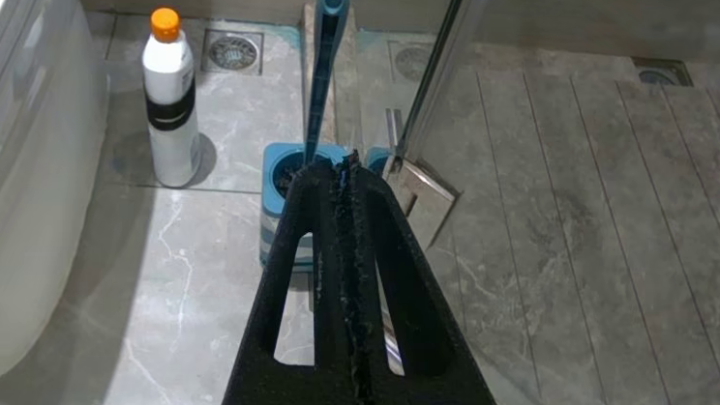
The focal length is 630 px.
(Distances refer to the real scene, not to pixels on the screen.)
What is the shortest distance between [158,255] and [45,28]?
1.170 feet

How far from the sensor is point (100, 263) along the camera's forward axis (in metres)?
0.738

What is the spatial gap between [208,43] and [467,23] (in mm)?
641

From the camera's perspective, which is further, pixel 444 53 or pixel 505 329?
pixel 505 329

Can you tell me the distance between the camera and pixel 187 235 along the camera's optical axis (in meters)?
0.776

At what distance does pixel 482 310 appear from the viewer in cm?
76.4

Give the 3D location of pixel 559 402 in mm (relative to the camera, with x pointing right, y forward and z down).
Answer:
(217, 713, 220)

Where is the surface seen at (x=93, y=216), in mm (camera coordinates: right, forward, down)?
(-347, 773, 18)

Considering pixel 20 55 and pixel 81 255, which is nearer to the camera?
pixel 20 55

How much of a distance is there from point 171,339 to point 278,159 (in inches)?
9.71

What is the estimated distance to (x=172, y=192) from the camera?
0.807 metres

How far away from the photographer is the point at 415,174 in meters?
0.512

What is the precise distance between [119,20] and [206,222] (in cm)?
40.5

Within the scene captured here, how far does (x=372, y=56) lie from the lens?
0.960m

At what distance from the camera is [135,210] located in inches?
30.95

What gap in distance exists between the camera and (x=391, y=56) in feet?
3.168

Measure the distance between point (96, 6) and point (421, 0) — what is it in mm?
504

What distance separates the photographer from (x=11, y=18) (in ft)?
1.332

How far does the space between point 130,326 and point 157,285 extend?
0.194 feet

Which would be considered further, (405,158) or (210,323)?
(210,323)

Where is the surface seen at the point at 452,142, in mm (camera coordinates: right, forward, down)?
(68, 486, -46)
